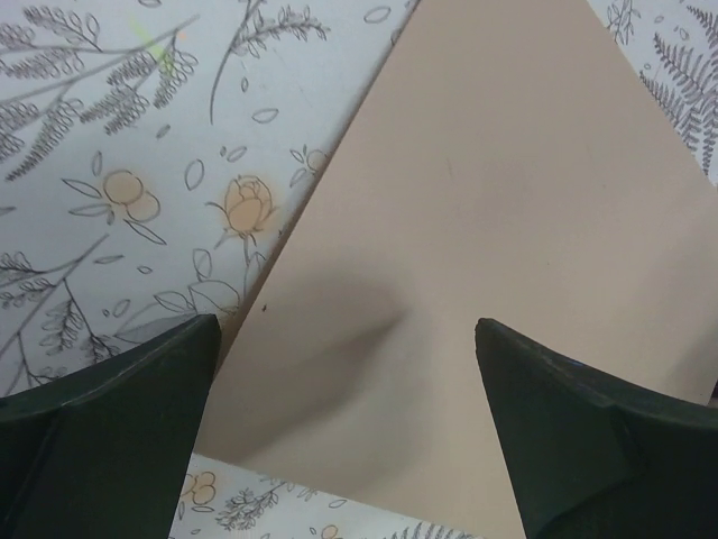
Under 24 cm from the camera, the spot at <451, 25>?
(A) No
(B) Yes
(B)
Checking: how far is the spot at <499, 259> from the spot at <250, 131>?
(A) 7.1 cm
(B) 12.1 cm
(B)
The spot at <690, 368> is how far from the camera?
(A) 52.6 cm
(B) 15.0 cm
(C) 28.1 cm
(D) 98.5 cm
(C)
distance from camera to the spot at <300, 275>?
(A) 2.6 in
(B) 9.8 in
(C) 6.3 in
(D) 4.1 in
(C)
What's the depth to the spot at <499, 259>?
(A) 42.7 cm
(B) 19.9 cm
(B)
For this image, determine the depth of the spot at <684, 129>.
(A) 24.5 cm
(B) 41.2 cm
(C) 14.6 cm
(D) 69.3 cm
(A)
